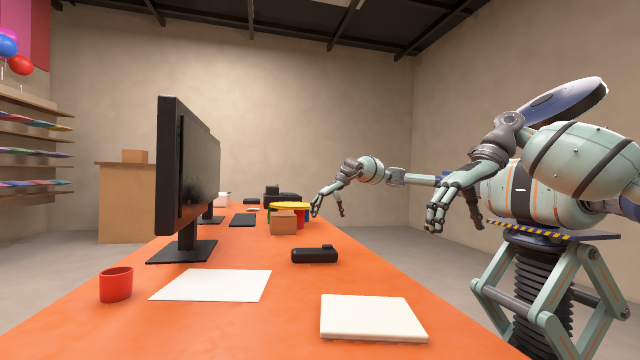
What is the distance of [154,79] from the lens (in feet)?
17.164

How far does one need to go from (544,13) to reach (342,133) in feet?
12.609

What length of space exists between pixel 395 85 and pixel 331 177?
2831 mm

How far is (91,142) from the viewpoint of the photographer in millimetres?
5004

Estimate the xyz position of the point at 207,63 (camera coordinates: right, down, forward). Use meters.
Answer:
(-2.365, -2.449, 5.456)

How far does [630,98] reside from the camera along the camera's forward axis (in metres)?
2.736

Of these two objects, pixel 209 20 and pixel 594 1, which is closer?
pixel 594 1

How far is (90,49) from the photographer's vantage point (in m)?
4.966

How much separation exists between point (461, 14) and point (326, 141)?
3.443 m

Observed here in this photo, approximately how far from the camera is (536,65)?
3679 mm

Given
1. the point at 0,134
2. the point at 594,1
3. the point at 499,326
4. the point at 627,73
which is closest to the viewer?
the point at 499,326

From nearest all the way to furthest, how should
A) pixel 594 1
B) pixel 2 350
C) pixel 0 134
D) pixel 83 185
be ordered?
pixel 2 350, pixel 594 1, pixel 0 134, pixel 83 185

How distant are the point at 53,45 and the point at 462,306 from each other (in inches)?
302.76

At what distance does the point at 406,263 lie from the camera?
3658mm

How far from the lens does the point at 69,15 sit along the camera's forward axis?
4877mm

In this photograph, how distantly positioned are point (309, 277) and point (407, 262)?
128.05 inches

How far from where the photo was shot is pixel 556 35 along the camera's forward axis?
11.287ft

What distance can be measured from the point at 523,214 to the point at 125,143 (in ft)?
20.623

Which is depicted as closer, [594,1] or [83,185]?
[594,1]

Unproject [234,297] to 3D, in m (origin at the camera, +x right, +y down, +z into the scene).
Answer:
(-0.224, 0.308, 0.681)

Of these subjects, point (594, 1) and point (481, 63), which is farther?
point (481, 63)

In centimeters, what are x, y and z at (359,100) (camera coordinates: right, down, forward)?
(95.4, -192.0, 626.8)

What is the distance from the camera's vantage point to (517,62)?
395.2cm
